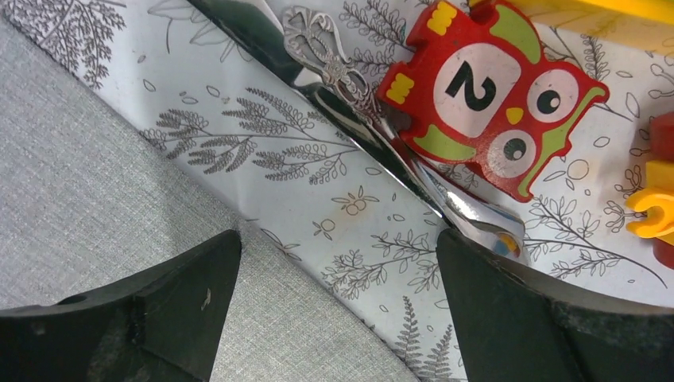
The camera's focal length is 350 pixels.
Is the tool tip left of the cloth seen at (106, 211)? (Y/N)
N
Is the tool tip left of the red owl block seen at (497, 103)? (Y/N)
Y
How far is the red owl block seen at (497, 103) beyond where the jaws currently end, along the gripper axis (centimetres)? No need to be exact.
2 cm along the approach axis.
